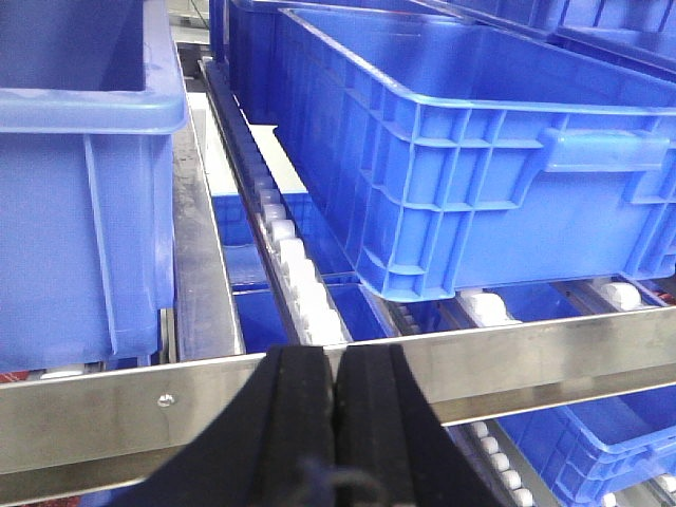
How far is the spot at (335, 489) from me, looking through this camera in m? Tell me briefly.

Looks like 0.074 m.

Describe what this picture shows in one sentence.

Blue plastic bins sit on a metal rack fitted with rows of white rollers, with a dark gripper in the foreground at the bottom.

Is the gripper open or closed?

The gripper looks closed, with its fingers together.

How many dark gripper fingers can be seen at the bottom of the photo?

There are two dark gripper fingers.

